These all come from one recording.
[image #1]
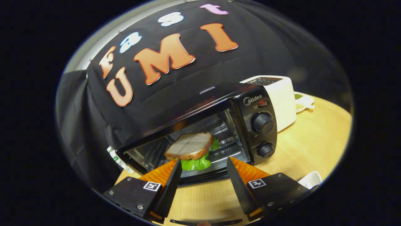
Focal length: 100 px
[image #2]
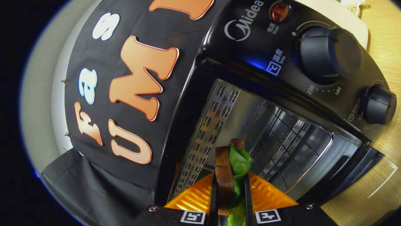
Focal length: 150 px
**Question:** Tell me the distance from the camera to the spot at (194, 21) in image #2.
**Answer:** approximately 44.5 cm

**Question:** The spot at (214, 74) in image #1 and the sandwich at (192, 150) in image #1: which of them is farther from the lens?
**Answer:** the spot at (214, 74) in image #1

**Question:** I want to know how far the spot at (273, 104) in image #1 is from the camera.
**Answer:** approximately 20.3 cm

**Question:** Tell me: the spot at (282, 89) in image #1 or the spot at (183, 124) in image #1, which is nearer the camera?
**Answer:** the spot at (183, 124) in image #1

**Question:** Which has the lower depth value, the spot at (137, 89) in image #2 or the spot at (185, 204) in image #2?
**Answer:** the spot at (185, 204) in image #2

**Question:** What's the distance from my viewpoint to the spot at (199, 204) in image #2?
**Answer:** approximately 8.5 cm

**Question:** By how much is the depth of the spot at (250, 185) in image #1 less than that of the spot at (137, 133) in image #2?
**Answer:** 60.4 cm

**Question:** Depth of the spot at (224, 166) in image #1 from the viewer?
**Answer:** approximately 19.2 cm

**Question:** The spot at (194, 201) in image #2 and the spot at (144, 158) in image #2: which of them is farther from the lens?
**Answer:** the spot at (144, 158) in image #2

